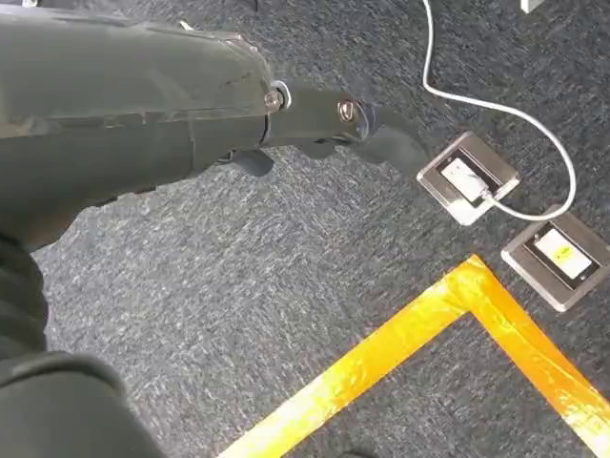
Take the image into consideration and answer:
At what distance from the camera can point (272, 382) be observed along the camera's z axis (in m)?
0.63

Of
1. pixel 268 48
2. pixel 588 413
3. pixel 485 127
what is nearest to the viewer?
pixel 588 413

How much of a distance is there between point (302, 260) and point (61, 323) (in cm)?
48.4

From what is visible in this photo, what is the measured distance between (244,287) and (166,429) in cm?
26.7

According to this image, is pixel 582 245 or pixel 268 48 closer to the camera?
pixel 582 245

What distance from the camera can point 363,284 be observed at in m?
0.61

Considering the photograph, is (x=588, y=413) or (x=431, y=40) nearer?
(x=588, y=413)

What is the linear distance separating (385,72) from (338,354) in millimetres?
455

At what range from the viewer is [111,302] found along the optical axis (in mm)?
746

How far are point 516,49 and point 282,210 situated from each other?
43.8 centimetres

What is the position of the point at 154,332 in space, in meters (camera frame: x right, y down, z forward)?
(-0.258, 0.178, 0.708)

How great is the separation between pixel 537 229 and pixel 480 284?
107mm

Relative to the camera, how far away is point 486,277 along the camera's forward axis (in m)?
0.56

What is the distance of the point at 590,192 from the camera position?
0.54 meters

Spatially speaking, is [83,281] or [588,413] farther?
[83,281]

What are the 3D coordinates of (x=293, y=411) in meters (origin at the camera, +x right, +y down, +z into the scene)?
(-0.018, 0.276, 0.614)

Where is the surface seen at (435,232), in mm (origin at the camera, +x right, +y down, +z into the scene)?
(191, 5, 594)

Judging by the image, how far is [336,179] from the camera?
65.7 cm

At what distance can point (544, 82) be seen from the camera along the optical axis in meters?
0.59

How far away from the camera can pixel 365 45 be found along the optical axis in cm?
68.8

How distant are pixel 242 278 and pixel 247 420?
0.725ft

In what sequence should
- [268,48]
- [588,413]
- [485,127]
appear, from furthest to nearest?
[268,48]
[485,127]
[588,413]

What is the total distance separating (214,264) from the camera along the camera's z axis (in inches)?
27.41
